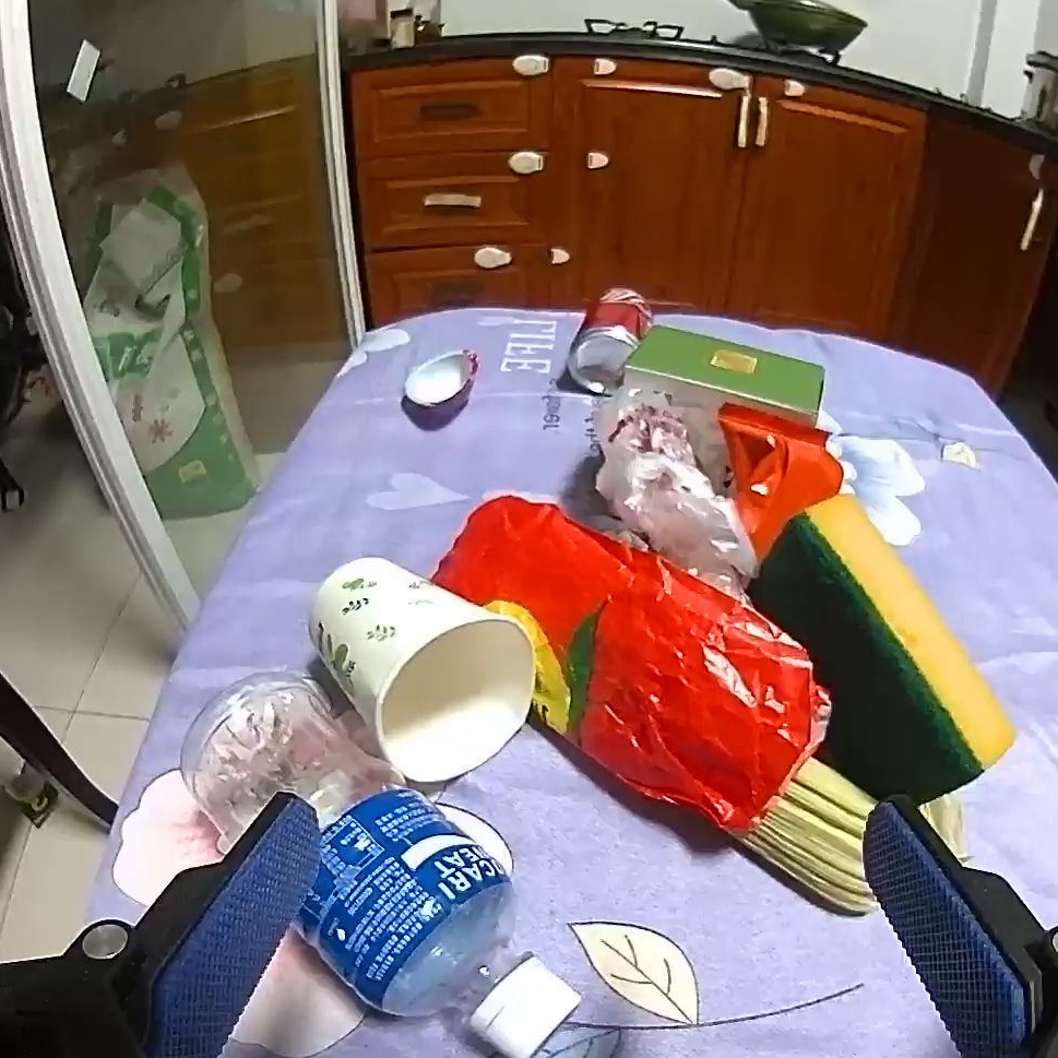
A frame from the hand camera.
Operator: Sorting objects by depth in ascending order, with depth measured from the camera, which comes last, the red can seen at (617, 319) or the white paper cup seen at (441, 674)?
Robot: the red can
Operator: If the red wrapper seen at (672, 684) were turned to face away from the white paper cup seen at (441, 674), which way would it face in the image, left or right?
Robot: right
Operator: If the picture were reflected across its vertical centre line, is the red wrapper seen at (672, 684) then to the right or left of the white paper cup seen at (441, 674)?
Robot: left
